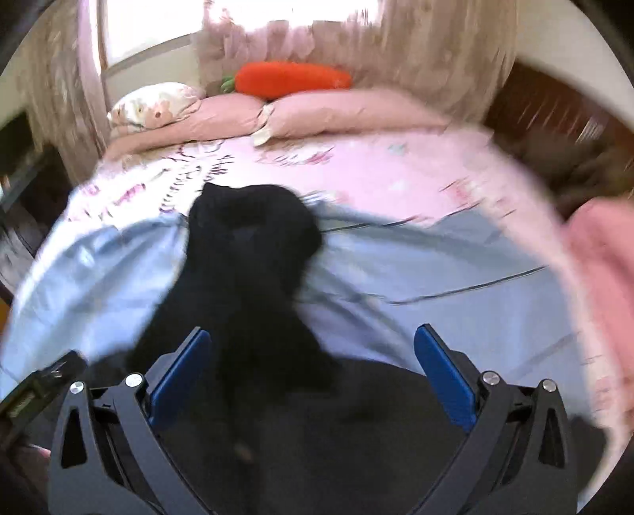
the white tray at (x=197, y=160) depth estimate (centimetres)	No white tray in view
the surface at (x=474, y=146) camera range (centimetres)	73
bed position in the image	(x=396, y=178)
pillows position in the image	(x=337, y=115)
